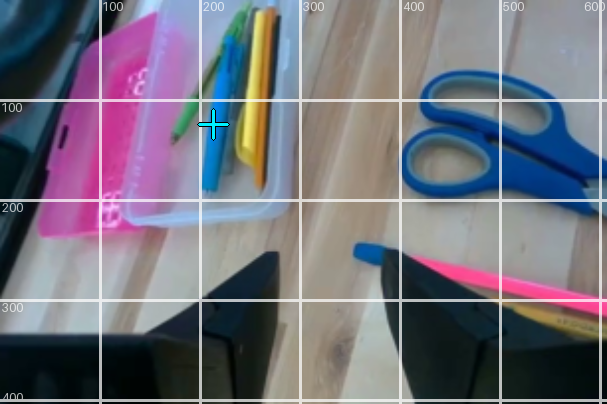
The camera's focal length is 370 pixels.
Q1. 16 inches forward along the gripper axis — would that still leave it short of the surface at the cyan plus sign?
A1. No

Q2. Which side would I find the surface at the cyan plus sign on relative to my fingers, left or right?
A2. left

